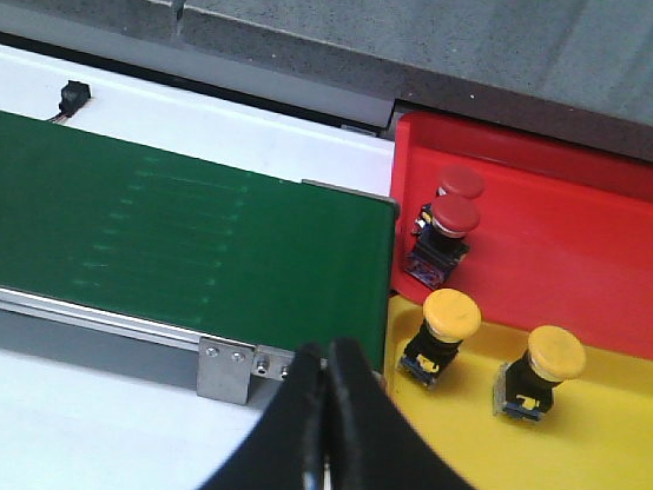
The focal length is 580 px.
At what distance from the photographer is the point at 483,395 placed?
42.7 cm

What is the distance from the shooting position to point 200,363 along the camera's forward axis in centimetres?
35.9

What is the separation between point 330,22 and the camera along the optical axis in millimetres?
566

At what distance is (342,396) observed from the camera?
90 millimetres

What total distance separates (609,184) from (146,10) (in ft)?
1.619

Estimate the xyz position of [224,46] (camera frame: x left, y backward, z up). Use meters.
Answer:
(0.099, -0.559, 0.193)

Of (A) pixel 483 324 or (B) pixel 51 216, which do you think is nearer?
(B) pixel 51 216

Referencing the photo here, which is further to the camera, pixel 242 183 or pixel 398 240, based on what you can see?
pixel 398 240

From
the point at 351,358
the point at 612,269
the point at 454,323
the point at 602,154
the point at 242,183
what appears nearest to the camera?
the point at 351,358

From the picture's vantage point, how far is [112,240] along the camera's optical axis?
1.225 ft

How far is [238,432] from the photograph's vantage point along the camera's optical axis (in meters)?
0.378

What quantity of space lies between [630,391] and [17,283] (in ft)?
1.420

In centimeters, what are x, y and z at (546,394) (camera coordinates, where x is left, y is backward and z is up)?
(-14.4, -38.6, -9.7)

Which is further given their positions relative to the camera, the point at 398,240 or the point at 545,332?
the point at 398,240

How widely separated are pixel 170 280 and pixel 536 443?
0.891 feet

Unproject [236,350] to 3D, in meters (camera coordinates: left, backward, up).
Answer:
(0.053, -0.345, -0.062)

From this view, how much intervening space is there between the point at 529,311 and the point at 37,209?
380 mm

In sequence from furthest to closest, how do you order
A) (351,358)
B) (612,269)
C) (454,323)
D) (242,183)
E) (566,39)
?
(566,39) > (612,269) > (242,183) > (454,323) > (351,358)

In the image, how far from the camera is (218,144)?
22.15 inches

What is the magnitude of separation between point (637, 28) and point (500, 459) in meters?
0.567

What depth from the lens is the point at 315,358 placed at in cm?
10.3

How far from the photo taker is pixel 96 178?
1.332 ft

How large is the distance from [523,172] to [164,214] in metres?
0.387
